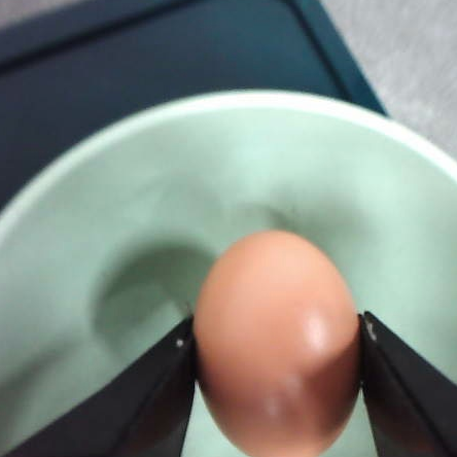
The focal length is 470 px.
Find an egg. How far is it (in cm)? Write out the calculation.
Location: (277, 320)
Edges: (197, 347), (359, 347)
Apparent size = 359 - 197 = 162 px
Physical size ≈ 3.9 cm
Depth = focal length · physical size / apparent size = 470 · 3.9 / 162 = 11.3 cm
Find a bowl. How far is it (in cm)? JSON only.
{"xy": [92, 264], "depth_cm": 12.5}
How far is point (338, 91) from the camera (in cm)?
17.9
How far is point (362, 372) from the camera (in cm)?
11.3
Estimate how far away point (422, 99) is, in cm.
18.9
